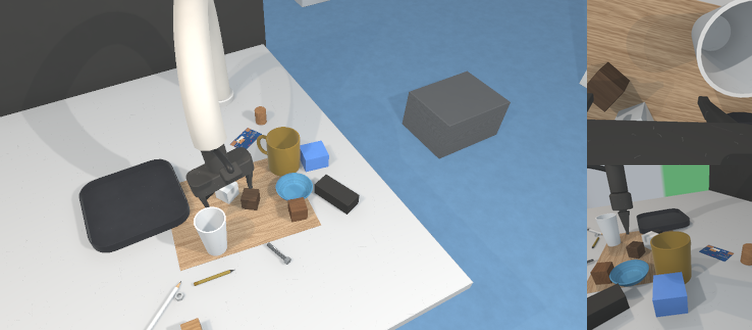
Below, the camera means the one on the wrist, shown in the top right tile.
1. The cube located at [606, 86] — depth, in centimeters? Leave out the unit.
20.8
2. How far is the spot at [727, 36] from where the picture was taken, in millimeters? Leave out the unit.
224
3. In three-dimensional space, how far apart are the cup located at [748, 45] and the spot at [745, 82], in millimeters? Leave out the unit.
51
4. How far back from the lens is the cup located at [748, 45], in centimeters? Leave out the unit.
18.5
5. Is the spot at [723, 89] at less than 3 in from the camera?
no
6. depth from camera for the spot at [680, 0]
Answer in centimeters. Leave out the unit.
21.2
